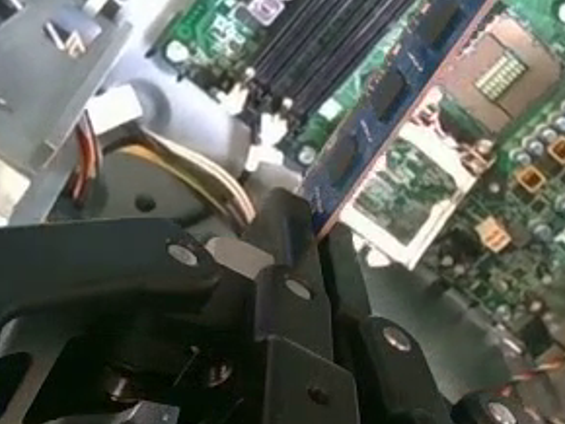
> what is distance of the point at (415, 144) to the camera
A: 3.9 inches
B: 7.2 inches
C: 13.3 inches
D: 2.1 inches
C
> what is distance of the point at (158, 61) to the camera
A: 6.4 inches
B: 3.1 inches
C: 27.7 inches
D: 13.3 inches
D
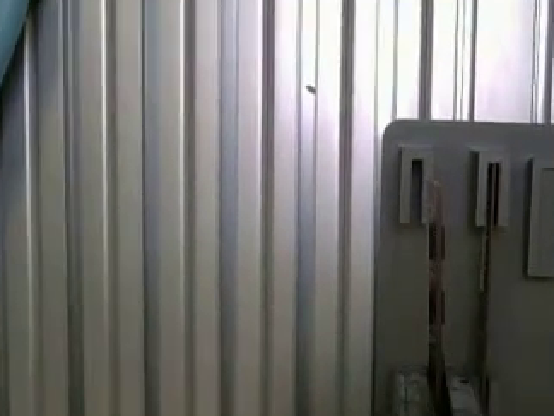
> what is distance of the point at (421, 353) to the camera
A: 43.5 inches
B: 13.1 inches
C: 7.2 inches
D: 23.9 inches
B
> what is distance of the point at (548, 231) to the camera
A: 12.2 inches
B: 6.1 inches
A
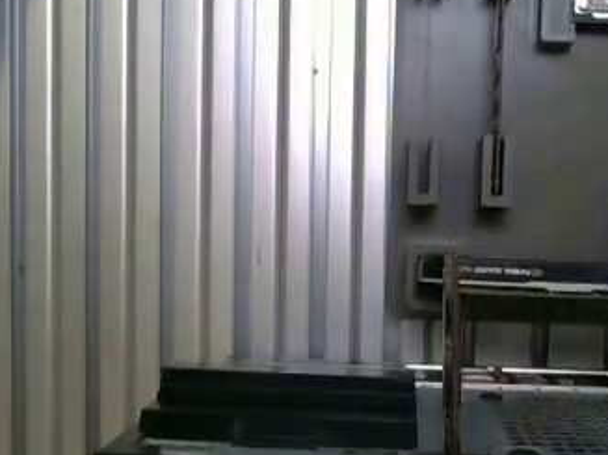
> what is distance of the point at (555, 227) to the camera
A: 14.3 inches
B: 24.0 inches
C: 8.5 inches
A
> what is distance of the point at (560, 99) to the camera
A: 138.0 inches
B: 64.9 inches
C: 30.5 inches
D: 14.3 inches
D
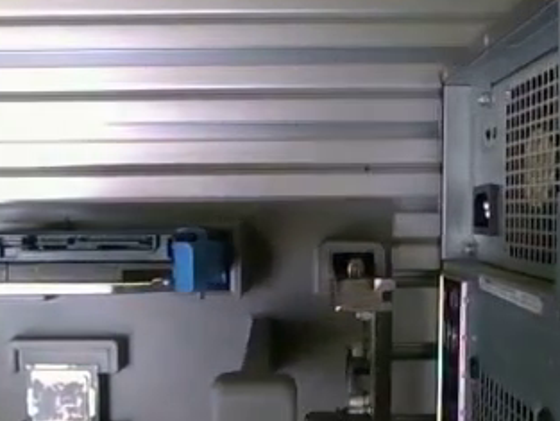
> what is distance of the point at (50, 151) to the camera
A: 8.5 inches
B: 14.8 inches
B
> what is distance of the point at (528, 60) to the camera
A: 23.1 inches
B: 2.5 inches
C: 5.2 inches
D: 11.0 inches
D
